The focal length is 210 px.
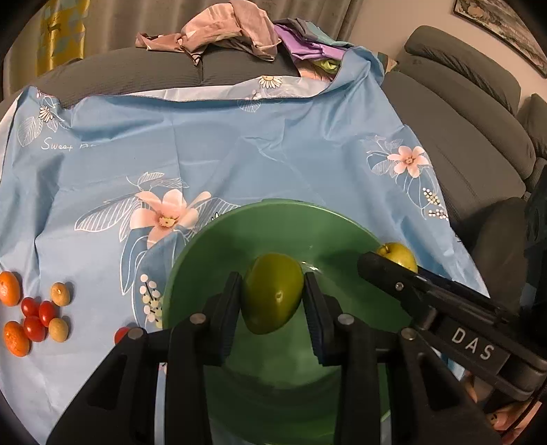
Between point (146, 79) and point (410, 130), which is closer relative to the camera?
point (146, 79)

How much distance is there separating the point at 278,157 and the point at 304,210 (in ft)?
0.724

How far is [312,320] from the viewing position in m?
0.086

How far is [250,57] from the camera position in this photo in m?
0.428

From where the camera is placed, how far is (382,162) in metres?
0.483

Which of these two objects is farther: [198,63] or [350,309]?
[198,63]

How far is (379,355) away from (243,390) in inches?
5.33

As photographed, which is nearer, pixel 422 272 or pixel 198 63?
pixel 422 272

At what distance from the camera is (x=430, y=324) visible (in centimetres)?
6.6

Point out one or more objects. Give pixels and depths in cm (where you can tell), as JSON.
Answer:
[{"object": "green fruit", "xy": [272, 297], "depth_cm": 9.5}, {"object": "grey sofa", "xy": [462, 136]}, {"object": "green bowl", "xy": [211, 255], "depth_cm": 17.5}, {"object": "blue flowered cloth", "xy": [274, 144], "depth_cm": 40.9}]

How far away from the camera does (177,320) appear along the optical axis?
0.391 ft

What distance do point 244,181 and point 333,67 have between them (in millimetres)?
436

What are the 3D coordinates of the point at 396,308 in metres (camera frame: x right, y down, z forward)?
(0.118, 0.083, 0.169)

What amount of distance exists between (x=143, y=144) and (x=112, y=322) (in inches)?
12.99

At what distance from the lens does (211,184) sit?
0.274 m

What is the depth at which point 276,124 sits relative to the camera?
1.344 ft

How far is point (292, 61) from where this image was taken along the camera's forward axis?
0.491 metres

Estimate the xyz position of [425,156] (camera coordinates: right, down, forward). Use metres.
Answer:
(0.393, -0.173, 0.428)
